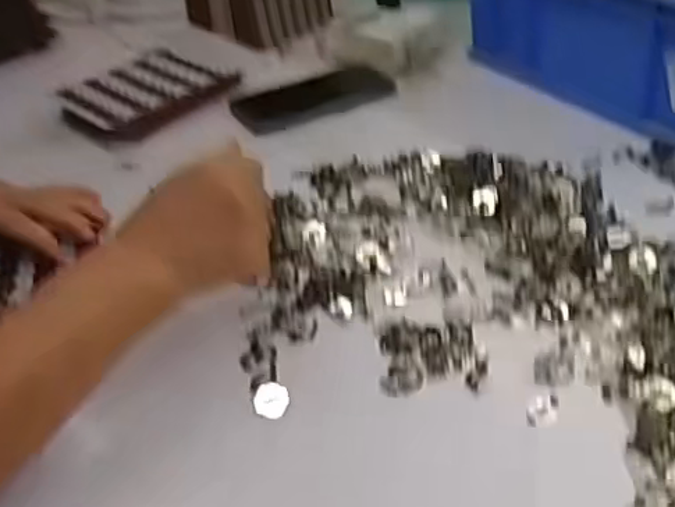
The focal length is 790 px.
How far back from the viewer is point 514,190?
635 mm

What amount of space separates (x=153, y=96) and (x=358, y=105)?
20.2cm

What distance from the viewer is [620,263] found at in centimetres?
55.7

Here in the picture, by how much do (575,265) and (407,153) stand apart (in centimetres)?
20.5

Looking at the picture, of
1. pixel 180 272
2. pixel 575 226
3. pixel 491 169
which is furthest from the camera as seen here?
pixel 491 169

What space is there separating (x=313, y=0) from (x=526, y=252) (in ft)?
1.640

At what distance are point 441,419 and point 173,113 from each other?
0.466m

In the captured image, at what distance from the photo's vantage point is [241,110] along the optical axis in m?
0.796

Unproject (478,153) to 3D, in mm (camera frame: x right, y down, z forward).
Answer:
(123, -87, 693)

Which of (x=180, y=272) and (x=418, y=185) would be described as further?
(x=418, y=185)

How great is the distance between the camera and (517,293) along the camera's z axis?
0.548 m

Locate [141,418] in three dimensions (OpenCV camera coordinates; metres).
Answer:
(-0.119, 0.100, 0.485)

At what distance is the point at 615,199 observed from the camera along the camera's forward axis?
2.062 ft

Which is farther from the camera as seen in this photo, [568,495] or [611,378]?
[611,378]

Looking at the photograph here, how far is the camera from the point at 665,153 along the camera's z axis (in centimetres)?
67.3

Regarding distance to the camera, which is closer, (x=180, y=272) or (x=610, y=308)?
(x=180, y=272)

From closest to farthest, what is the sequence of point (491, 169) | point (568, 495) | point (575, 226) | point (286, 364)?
point (568, 495), point (286, 364), point (575, 226), point (491, 169)

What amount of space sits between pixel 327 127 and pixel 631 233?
0.998 feet

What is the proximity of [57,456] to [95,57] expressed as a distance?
1.990 ft

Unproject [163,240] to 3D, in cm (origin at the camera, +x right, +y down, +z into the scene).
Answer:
(-9.7, -0.7, 44.2)

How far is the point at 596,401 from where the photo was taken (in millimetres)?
465

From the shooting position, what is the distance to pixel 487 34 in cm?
83.1

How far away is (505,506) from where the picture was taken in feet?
1.338
